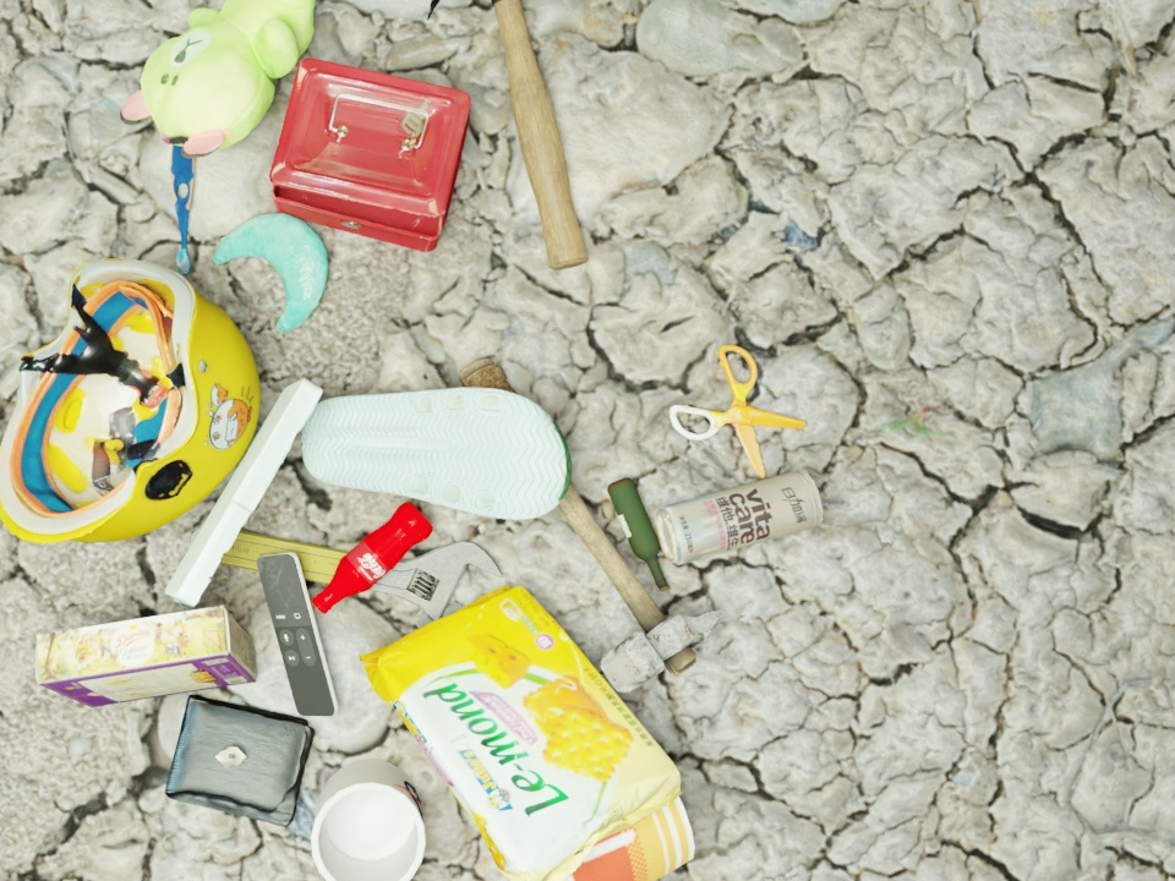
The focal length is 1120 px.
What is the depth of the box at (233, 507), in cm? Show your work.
Edges: (310, 382), (175, 603)
Physical size ≈ 21.1 cm
Apparent size = √((310 − 175)² + (603 − 382)²) = 259 px
Distance = focal length × physical size ÷ apparent size = 1120 × 21.1 ÷ 259 = 91.2 cm
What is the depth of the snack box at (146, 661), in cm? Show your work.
Edges: (36, 675), (251, 641)
Physical size ≈ 17.7 cm
Apparent size = √((251 − 36)² + (675 − 641)²) = 218 px
Distance = focal length × physical size ÷ apparent size = 1120 × 17.7 ÷ 218 = 90.9 cm
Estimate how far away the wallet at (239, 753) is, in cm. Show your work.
Edges: (176, 743), (303, 774)
Physical size ≈ 11.2 cm
Apparent size = √((303 − 176)² + (774 − 743)²) = 131 px
Distance = focal length × physical size ÷ apparent size = 1120 × 11.2 ÷ 131 = 95.8 cm
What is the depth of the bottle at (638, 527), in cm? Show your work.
Edges: (618, 479), (664, 591)
Physical size ≈ 10.7 cm
Apparent size = √((664 − 618)² + (591 − 479)²) = 121 px
Distance = focal length × physical size ÷ apparent size = 1120 × 10.7 ÷ 121 = 99.0 cm
